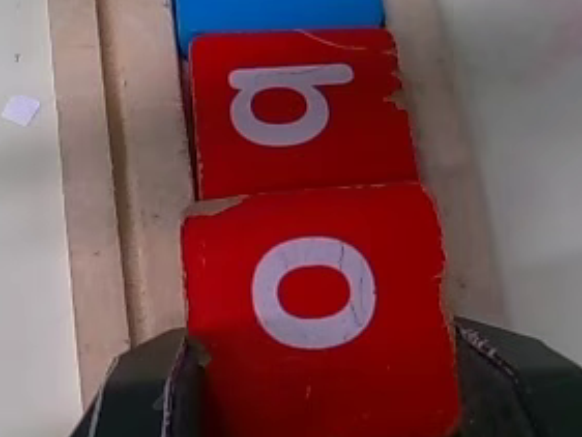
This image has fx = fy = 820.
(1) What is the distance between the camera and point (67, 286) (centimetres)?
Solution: 12.2 centimetres or so.
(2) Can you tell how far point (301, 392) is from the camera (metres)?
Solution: 0.091 metres from the camera.
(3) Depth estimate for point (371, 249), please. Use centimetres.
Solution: The depth is 9.7 centimetres.
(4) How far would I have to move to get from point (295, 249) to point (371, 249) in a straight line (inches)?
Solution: About 0.4 inches, straight-line.
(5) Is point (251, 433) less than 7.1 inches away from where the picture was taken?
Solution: yes
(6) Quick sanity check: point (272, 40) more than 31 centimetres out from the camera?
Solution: no
